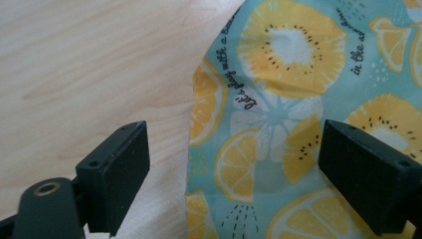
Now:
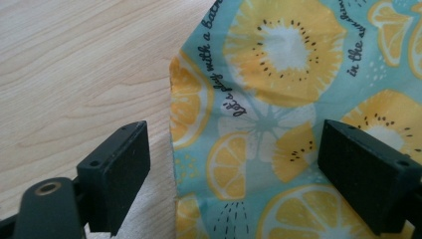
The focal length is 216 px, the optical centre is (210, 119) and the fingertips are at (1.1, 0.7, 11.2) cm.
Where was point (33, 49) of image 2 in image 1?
[73, 72]
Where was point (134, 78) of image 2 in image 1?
[162, 101]
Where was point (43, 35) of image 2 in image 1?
[82, 60]
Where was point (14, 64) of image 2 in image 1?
[55, 85]
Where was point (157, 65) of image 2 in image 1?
[182, 90]
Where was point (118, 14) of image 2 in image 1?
[148, 44]
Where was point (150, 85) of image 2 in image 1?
[176, 107]
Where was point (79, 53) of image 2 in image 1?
[113, 77]
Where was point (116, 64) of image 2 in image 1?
[146, 88]
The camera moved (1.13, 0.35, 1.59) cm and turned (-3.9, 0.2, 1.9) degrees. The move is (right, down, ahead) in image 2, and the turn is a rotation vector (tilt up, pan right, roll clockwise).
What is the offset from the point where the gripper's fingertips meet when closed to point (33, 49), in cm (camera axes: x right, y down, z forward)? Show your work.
In image 1: (73, 72)
Lens distortion: small
Corrected for the turn = (73, 72) rotated by (3.9, -0.2, -1.9) degrees = (68, 61)
Disparity in x = 68 - 33 = 35 px
Pixels from centre = 68 - 210 = -142 px
Depth = (focal length * move right - pixels from centre * move ahead) / disparity = (216 * 1.13 - (-142) * 1.59) / 35 = (244.08 - (-225.78)) / 35 = 469.86 / 35 = 13.4 cm
Right of the camera = (x - centre x) * depth / focal length = (33 - 210) * 13.4 / 216 = -11.0 cm
Down from the camera = (y - centre y) * depth / focal length = (49 - 119) * 13.4 / 216 = -4.3 cm
From the fingertips = (right, down, depth) - fingertips = (-11.0, -4.3, 13.4) - (1.1, 0.7, 11.2) = (-12.1, -5.0, 2.2) cm
Would the fingertips close on that exact spot? no
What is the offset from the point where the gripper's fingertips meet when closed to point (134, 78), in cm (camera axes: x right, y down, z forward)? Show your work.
In image 1: (162, 101)
Lens distortion: small
Corrected for the turn = (162, 101) rotated by (3.9, -0.2, -1.9) degrees = (160, 88)
Disparity in x = 160 - 134 = 26 px
Pixels from centre = 160 - 210 = -50 px
Depth = (focal length * move right - pixels from centre * move ahead) / disparity = (216 * 1.13 - (-50) * 1.59) / 26 = (244.08 - (-79.5)) / 26 = 323.58 / 26 = 12.4 cm
Right of the camera = (x - centre x) * depth / focal length = (134 - 210) * 12.4 / 216 = -4.4 cm
Down from the camera = (y - centre y) * depth / focal length = (78 - 119) * 12.4 / 216 = -2.4 cm
From the fingertips = (right, down, depth) - fingertips = (-4.4, -2.4, 12.4) - (1.1, 0.7, 11.2) = (-5.5, -3.1, 1.2) cm
Would the fingertips close on that exact spot? no
